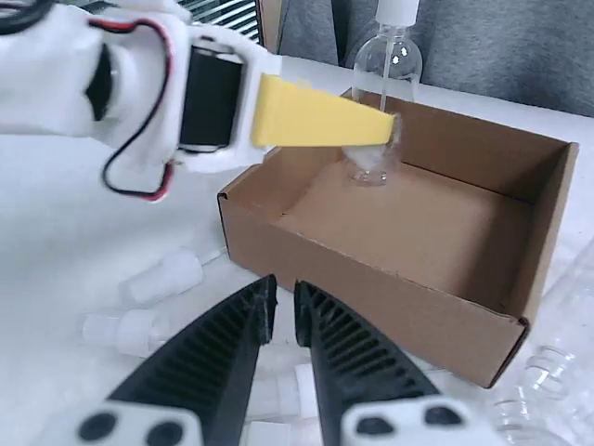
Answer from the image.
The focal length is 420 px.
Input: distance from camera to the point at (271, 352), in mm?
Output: 211 millimeters.
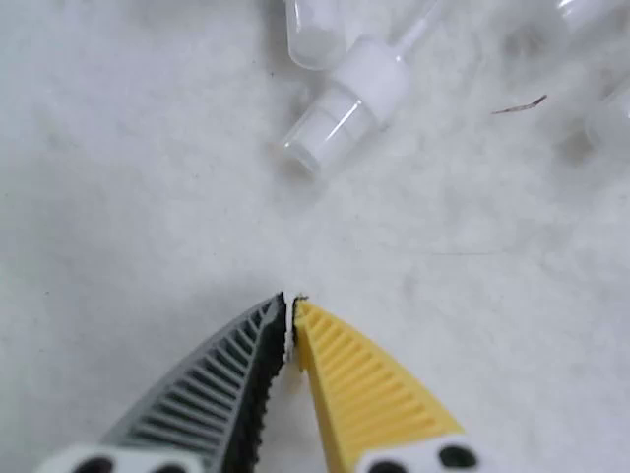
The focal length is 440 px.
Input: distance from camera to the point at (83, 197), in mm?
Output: 158 millimeters.
